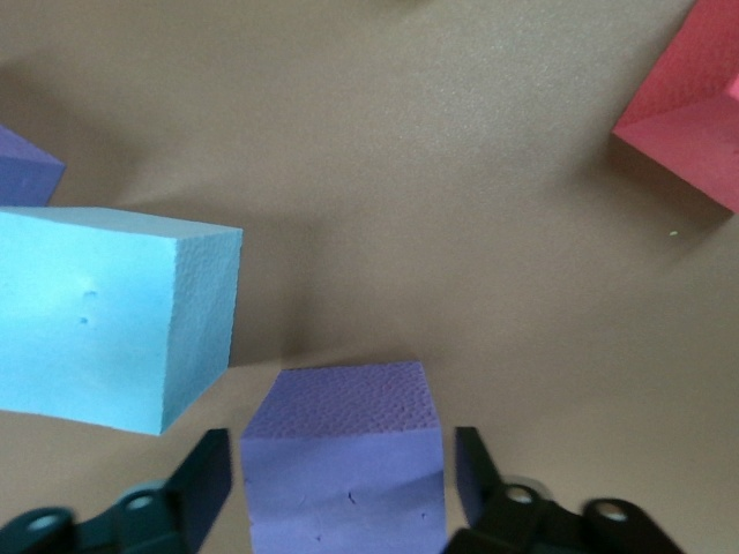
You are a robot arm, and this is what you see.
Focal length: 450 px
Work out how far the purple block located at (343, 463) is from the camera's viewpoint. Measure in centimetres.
12.5 cm
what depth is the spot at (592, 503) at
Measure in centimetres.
10.3 cm
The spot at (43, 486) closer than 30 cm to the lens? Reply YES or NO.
YES
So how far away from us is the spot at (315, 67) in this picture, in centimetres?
17.1 cm
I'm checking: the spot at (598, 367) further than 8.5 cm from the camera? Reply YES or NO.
YES
